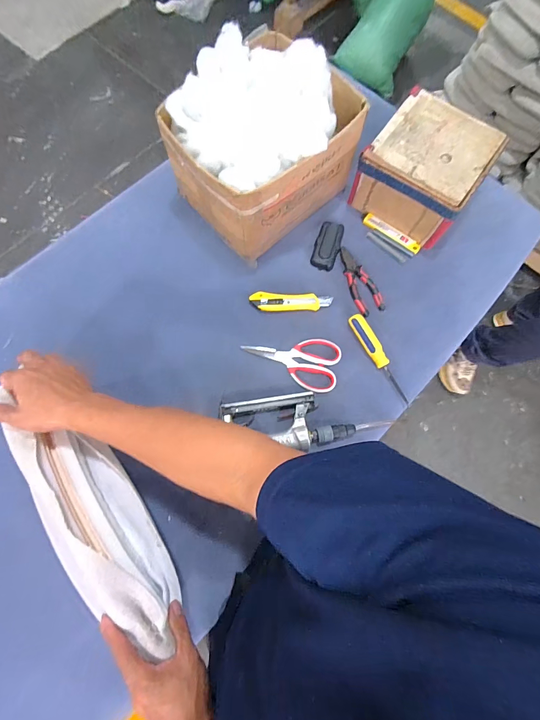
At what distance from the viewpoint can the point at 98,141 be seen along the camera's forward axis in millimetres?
1716

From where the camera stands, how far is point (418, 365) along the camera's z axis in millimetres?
686

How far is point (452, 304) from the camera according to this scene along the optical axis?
72.0cm

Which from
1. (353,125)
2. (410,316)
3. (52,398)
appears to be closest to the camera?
(52,398)

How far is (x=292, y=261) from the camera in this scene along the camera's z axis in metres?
0.717

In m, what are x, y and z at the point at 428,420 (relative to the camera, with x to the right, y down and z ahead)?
(0.651, 0.247, 1.396)

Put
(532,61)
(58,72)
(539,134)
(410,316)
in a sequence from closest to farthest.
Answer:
(410,316), (532,61), (539,134), (58,72)

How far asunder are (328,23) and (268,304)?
2.358 meters

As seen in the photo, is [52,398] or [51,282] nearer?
[52,398]

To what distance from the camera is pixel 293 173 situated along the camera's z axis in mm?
561

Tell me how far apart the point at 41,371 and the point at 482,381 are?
5.071 ft

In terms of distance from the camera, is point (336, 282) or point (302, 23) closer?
point (336, 282)

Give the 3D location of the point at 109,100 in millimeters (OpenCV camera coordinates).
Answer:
(-856, -1380, 1811)

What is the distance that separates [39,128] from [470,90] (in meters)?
2.002

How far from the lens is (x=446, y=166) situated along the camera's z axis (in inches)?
25.21

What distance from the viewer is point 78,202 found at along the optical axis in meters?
1.629

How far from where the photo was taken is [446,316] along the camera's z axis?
71.5 cm

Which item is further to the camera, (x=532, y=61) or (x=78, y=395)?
(x=532, y=61)

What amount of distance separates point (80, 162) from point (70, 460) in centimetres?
178.8

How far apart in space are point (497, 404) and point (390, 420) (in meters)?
1.040

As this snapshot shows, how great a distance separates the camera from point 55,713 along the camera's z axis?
53.0 cm

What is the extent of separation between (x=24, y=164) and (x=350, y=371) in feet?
6.479

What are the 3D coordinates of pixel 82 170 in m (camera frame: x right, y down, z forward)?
(-0.924, -0.935, 1.678)
